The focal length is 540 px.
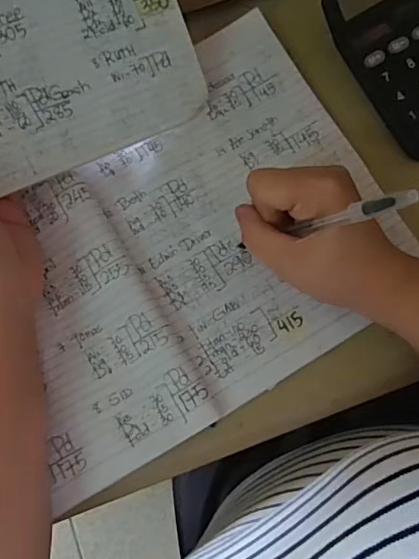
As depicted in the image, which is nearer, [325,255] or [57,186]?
[325,255]

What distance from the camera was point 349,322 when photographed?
0.363m

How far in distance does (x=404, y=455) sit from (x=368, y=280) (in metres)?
0.108

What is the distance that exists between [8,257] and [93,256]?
0.199 ft

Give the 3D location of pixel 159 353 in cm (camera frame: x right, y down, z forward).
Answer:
(-3.3, 5.0, 35.9)

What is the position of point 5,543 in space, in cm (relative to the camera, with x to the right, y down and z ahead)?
(-11.3, 14.7, 30.3)

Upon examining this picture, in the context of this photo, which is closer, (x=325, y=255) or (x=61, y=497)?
(x=325, y=255)

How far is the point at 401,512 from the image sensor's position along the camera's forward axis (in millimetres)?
222

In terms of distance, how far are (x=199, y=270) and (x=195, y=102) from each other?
0.124 m

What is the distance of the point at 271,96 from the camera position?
406 mm

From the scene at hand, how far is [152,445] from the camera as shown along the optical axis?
0.352 m

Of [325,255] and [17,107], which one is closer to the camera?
[325,255]

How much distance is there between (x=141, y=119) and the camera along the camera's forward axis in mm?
383

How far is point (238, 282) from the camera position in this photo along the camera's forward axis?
380 mm

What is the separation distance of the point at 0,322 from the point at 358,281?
0.214 m

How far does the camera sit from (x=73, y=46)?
0.363 meters

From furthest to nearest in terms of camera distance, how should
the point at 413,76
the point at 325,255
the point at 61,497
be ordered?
1. the point at 413,76
2. the point at 61,497
3. the point at 325,255

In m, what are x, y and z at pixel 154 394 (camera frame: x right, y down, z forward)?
(-0.036, 0.077, 0.357)

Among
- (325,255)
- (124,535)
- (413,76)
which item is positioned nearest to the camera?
(325,255)

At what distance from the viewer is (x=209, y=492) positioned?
1.674ft

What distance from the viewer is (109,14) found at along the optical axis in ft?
1.192

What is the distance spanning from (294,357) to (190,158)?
0.535ft

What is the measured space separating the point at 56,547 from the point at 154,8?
94.6 cm
